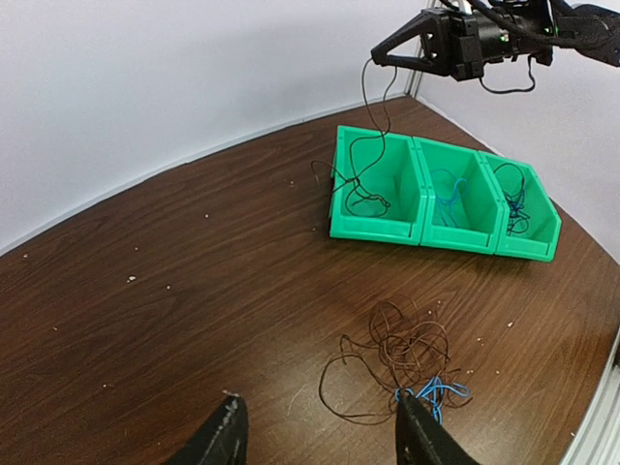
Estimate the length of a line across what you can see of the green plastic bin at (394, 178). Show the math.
True span ≈ 12.0 cm
Opposite edges: (334, 181), (425, 190)
Span in pixels = √((425 − 334)² + (190 − 181)²) = 91 px
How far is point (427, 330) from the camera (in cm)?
37.1
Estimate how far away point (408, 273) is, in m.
0.421
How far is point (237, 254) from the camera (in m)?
0.413
